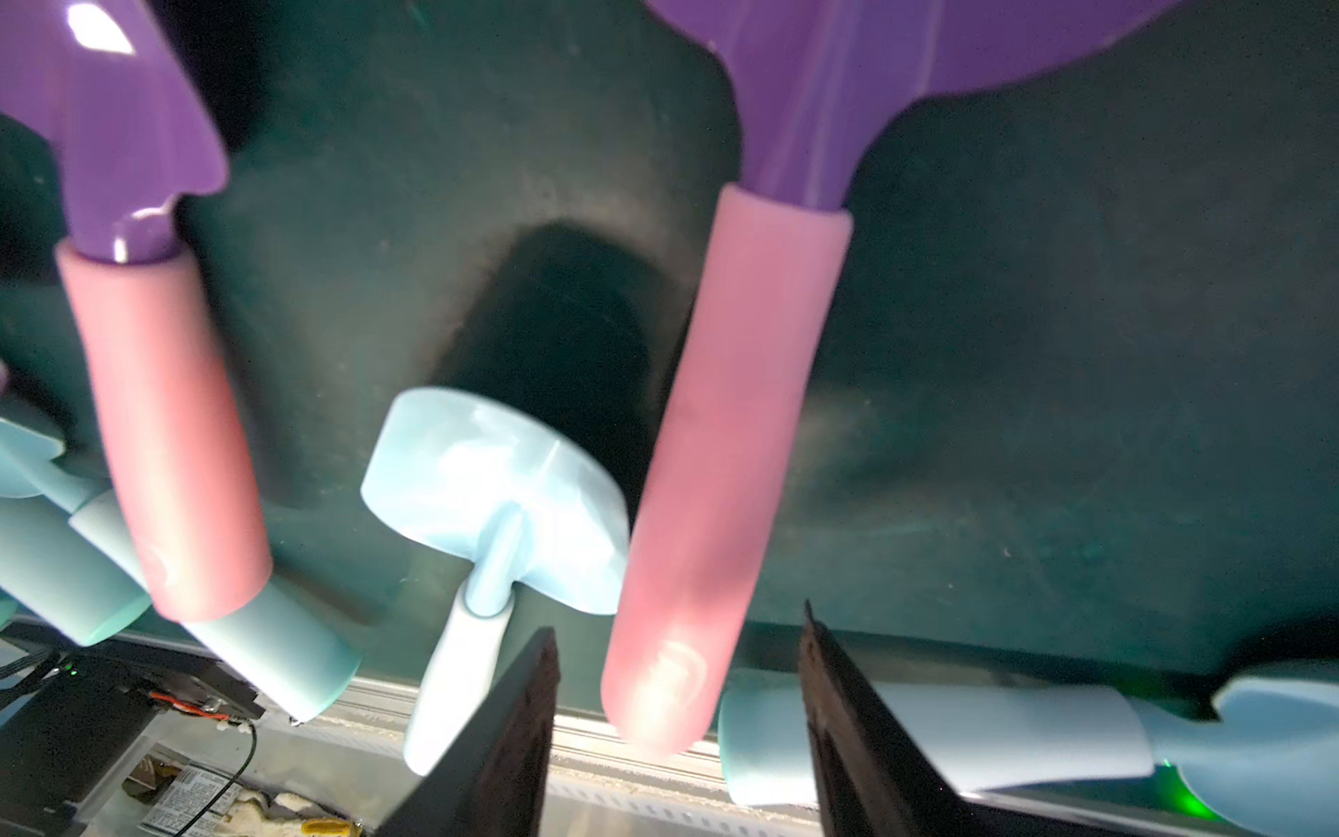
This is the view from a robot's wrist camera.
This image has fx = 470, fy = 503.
Input: What's the real length of the pink handle at 778,248, longest dimension?
Output: 3.6 inches
Input: What width must the gripper clear to close on the pink handle at 778,248?
Output: 0.8 inches
